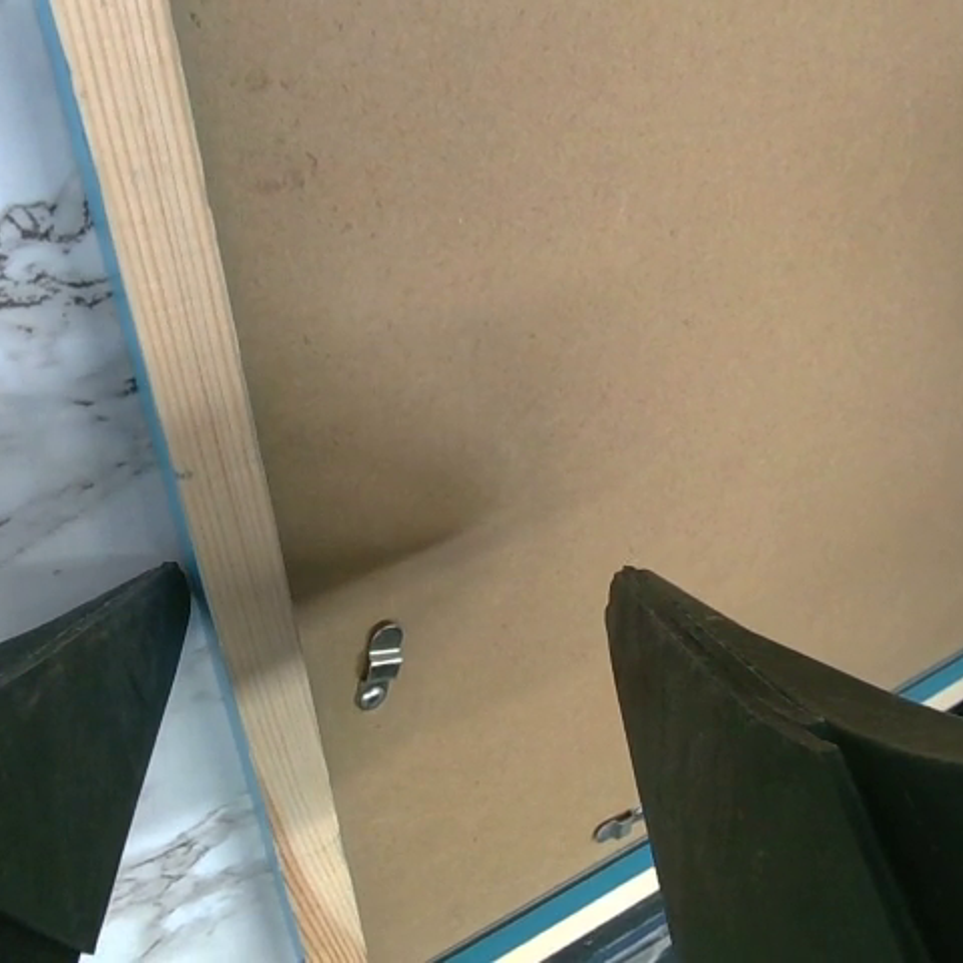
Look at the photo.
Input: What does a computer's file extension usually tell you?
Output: It usually tells you what type of file it is, such as .txt for plain text.
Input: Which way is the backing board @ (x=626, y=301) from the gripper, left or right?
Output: Right, that's it.
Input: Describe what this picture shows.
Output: Two dark gripper fingers are over a brown board with small metal clips on it, beside a pale wooden strip with a blue edge, on a white marble-patterned surface.
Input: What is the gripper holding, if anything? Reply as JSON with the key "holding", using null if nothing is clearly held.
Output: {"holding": null}
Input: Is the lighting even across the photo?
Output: No, there is a soft dark shadow on part of the scene while other areas are brighter.
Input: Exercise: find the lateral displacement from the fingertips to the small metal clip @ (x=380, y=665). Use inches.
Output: 0.2 inches to the left, more or less.
